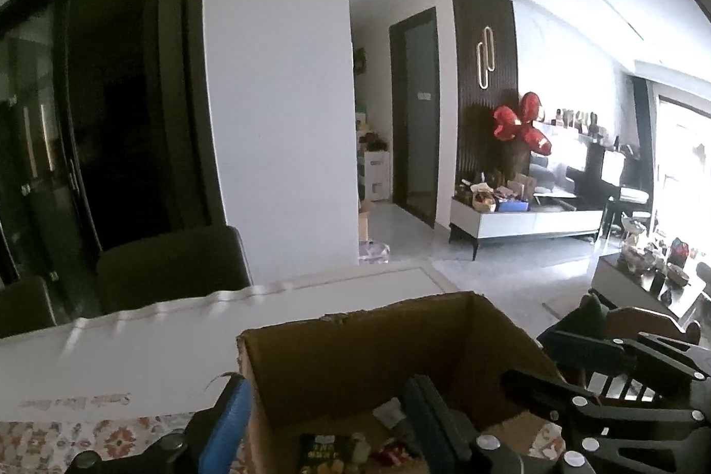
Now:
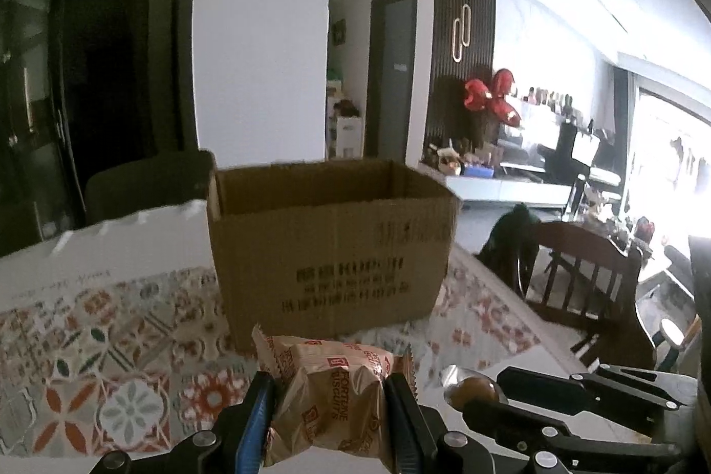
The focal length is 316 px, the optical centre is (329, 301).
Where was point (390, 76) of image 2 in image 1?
[416, 106]
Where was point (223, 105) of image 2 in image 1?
[246, 154]
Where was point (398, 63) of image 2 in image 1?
[422, 92]
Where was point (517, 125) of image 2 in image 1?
[549, 152]
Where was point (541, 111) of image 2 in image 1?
[569, 133]
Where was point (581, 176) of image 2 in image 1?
[612, 198]
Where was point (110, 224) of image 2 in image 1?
[126, 317]
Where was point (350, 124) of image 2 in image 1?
[378, 159]
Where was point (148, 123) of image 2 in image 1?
[167, 173]
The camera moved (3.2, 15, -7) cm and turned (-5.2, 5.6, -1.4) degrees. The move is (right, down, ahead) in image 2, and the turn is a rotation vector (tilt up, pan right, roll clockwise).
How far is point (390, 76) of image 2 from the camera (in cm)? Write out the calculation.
In image 1: (416, 106)
Lens distortion: too large to triangulate
Depth: about 258.6 cm
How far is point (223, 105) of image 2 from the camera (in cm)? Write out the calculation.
In image 1: (246, 154)
Lens distortion: too large to triangulate
Depth: about 111.9 cm
